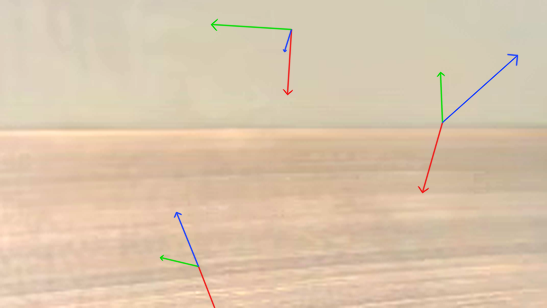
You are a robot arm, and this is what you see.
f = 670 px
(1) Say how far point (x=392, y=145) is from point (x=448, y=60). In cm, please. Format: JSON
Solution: {"estimate_cm": 10.6}
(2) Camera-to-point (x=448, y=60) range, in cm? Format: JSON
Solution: {"estimate_cm": 65.7}
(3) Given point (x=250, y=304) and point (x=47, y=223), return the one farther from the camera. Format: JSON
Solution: {"estimate": "point (x=47, y=223)"}
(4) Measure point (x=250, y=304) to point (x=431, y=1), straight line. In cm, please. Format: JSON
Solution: {"estimate_cm": 36.7}
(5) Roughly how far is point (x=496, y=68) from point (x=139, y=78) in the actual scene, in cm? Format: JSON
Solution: {"estimate_cm": 35.3}
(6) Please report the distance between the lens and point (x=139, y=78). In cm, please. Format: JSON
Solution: {"estimate_cm": 60.8}
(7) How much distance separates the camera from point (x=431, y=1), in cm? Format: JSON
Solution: {"estimate_cm": 62.8}
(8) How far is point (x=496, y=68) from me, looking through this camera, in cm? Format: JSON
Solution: {"estimate_cm": 67.0}
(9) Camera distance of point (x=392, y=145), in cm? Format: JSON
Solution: {"estimate_cm": 63.4}
